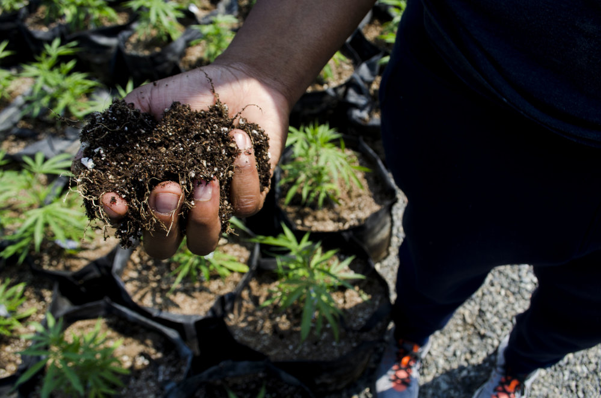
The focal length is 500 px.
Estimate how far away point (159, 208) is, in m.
0.504
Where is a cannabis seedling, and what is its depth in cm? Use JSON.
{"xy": [308, 279], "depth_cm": 76.1}
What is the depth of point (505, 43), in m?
0.450
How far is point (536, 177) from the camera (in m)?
0.477
